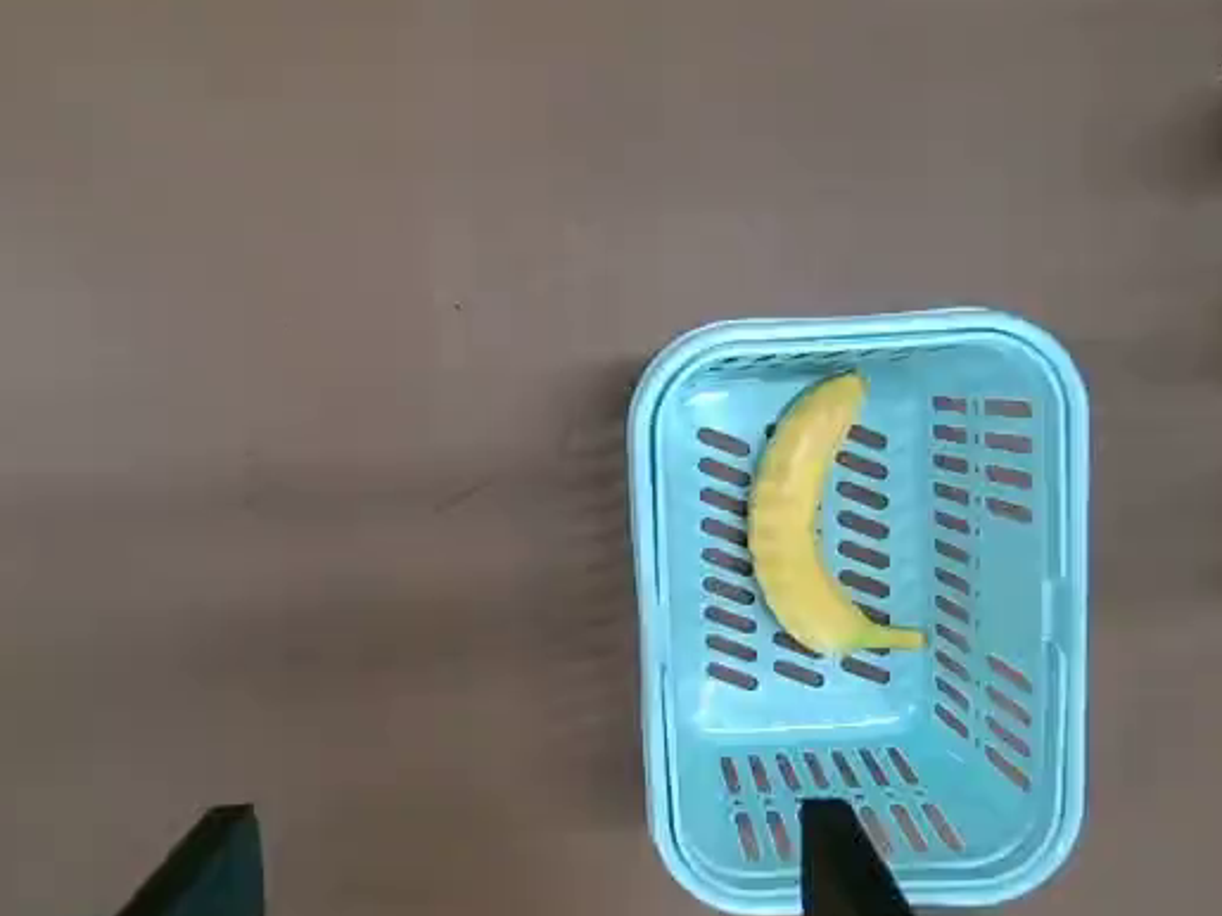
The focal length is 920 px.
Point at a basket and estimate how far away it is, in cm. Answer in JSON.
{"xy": [952, 523], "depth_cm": 50.9}
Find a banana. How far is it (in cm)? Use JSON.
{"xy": [810, 601], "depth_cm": 52.6}
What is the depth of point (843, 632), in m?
0.532
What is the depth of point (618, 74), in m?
0.516
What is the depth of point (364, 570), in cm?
55.5
